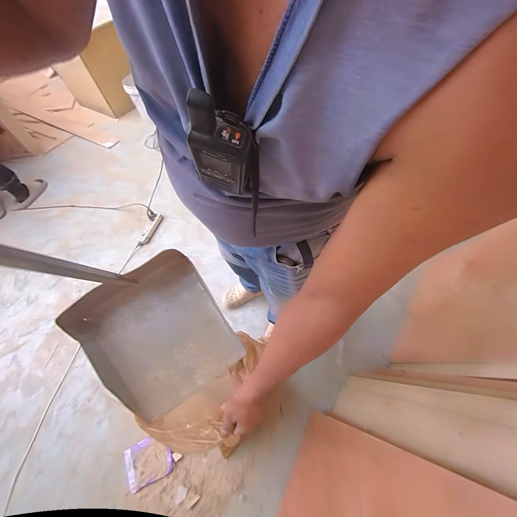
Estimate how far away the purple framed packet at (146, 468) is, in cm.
97.4
